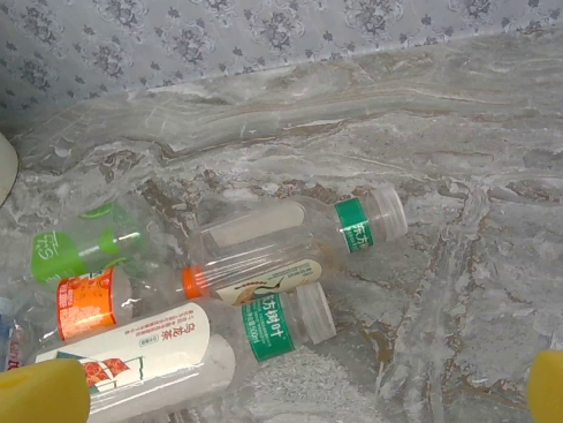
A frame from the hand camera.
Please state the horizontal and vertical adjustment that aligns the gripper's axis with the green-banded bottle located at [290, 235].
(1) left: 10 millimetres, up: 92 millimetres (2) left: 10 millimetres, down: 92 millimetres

2

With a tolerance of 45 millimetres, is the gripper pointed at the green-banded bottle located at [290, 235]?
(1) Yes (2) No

2

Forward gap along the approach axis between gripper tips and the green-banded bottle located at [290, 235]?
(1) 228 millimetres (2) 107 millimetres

1

